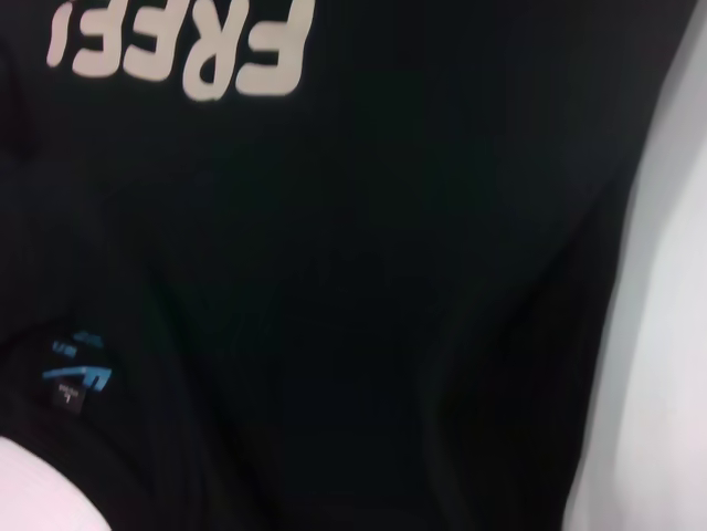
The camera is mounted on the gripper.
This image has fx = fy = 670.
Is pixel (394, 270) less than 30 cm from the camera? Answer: yes
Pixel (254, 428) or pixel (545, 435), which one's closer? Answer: pixel (545, 435)
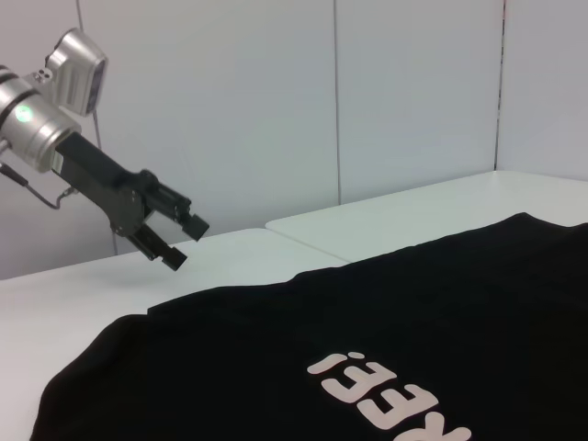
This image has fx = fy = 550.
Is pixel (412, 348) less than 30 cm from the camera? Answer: no
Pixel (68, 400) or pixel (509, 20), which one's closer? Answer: pixel (68, 400)
